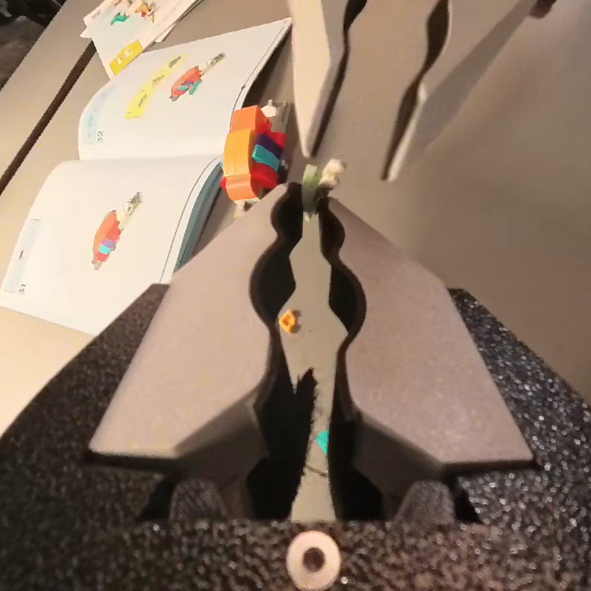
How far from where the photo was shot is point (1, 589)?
0.056 metres

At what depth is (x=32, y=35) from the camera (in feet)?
10.253

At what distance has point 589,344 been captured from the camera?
0.151 metres

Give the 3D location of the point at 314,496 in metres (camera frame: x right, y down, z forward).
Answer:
(0.008, 0.071, 0.178)

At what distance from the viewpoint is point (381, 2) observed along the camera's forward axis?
26.7 centimetres

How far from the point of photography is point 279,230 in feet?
0.367

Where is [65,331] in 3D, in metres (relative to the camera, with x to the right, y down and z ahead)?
(-0.141, 0.018, 0.290)

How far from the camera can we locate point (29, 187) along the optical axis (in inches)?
15.60

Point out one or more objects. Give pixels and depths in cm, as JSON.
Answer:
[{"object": "open instruction booklet", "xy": [119, 203], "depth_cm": 29.4}]

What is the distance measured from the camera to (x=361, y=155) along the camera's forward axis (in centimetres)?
22.8

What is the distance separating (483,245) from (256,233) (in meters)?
0.111

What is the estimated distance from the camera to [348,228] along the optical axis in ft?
0.370
